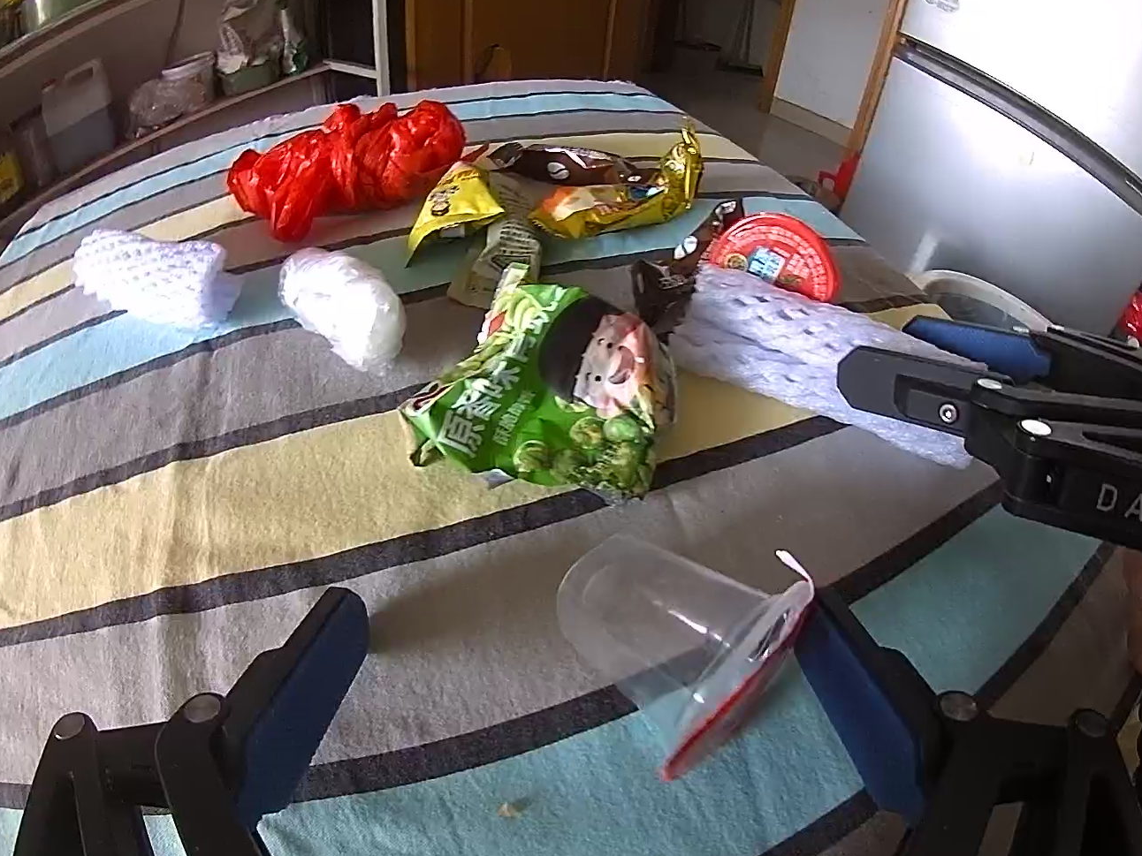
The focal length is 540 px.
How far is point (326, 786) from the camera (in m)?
0.089
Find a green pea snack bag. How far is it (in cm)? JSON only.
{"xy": [567, 396], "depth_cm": 14.1}
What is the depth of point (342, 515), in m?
0.133
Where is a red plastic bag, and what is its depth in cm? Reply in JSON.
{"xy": [375, 160], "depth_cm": 20.4}
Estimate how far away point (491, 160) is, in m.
0.254
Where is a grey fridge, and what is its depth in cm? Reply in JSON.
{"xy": [969, 176], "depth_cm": 55.7}
